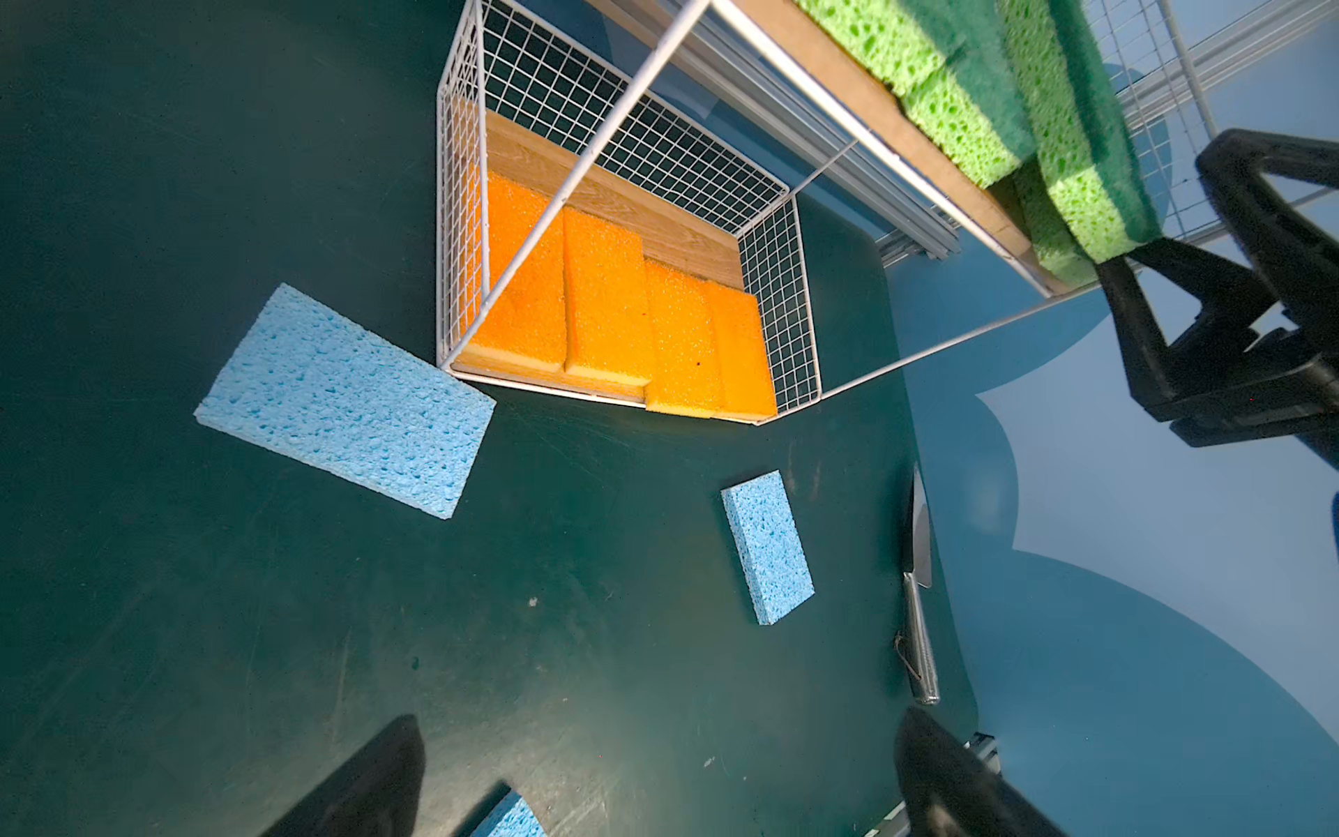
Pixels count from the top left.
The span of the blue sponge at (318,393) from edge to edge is 7.0 centimeters.
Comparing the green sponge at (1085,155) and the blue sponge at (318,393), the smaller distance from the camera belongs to the green sponge.
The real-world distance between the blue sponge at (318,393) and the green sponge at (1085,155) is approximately 33.8 centimeters.
